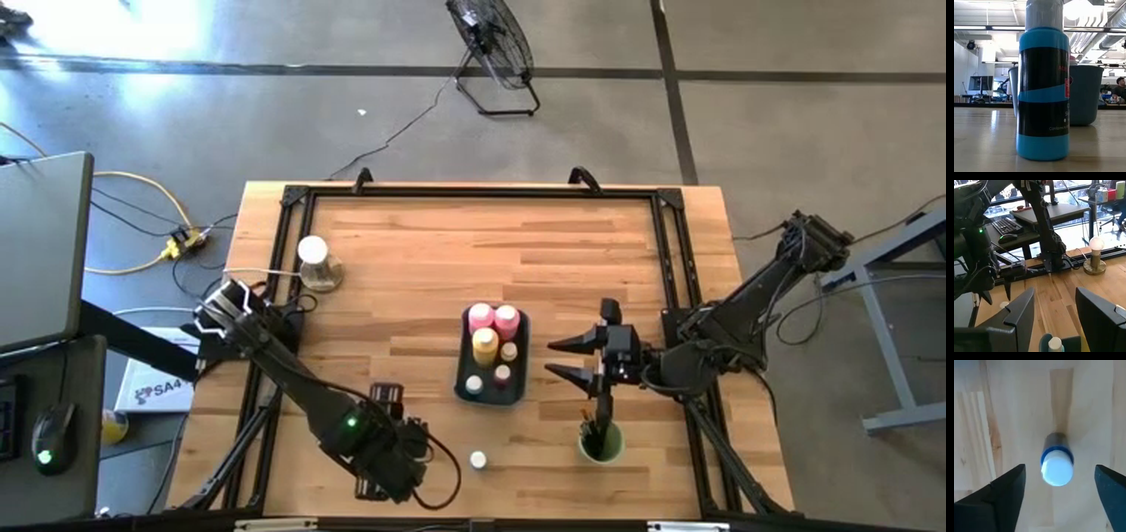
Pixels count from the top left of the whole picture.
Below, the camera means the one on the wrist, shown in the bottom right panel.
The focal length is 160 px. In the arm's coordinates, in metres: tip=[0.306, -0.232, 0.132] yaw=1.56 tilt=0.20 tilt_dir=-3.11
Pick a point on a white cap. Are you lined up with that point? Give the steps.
White cap: at (1057, 467)
Where the gripper would land: (1058, 465)
Error right in the picture ≈ 0.000 m
Error up in the picture ≈ -0.001 m
Picture right, in the arm's axes = (cos(yaw), sin(yaw)) = (cos(1.56), sin(1.56)) = (0.011, 1.000)
Picture up, in the arm's axes = (-sin(yaw), cos(yaw)) = (-1.000, 0.011)
Move = error right × picture right + error up × picture up = 0.000 × (0.011, 1.000) + (-0.001) × (-1.000, 0.011) = (0.001, 0.000) m
Target = tip + move = (0.306, -0.232) + (0.001, 0.000) = (0.307, -0.232) m
Distance to move = √(0.001² + 0.000²) = 0.001 m
Lined up (within 0.02 m)? 0.001 < 0.02, so yes
